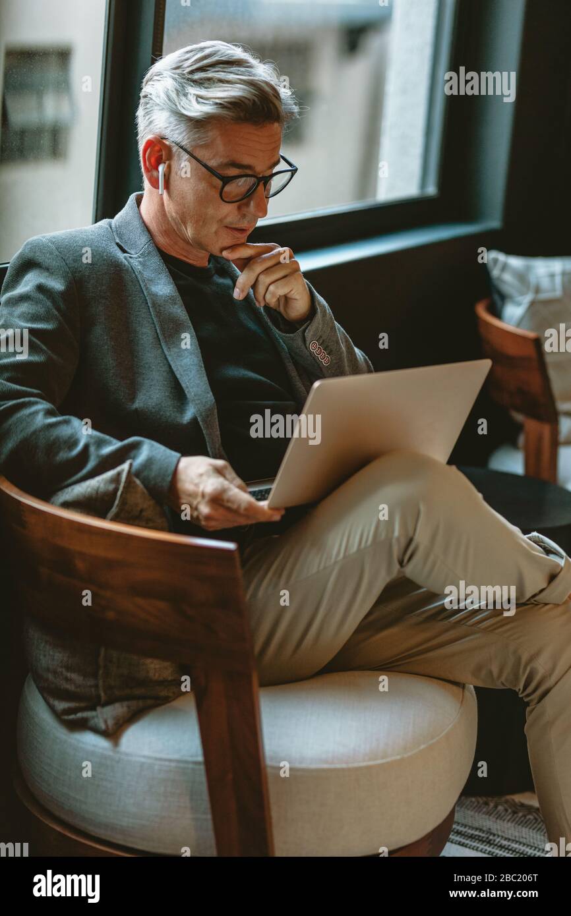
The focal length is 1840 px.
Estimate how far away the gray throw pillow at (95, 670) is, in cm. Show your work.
Edges: (79, 482), (112, 736)
Physical size ≈ 31.6 cm
Size in the image = sqrt((112 - 79)^2 + (736 - 482)^2) = 256 px
Distance from the camera = focal length * physical size / size in the image = 1840 * 31.6 / 256 = 227.1 cm
